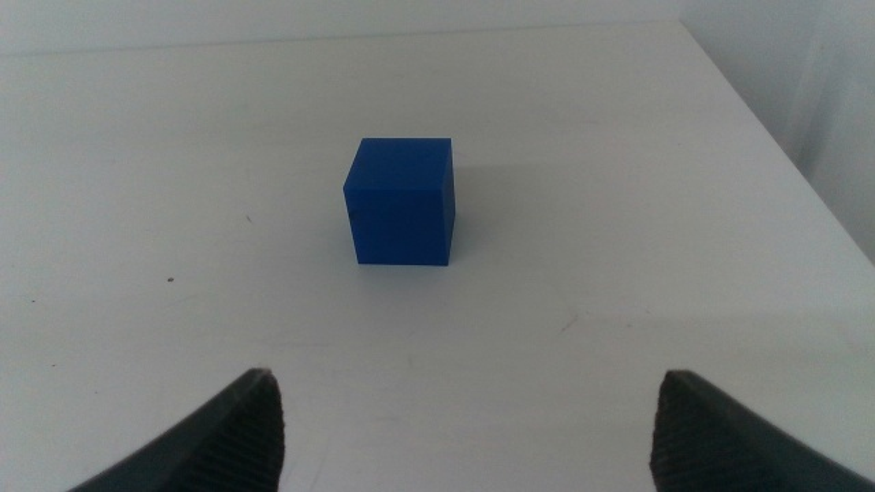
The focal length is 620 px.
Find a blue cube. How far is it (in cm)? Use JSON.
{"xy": [399, 193], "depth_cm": 30.6}
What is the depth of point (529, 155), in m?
0.418
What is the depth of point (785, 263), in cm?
31.6
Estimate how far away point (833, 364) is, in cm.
26.4
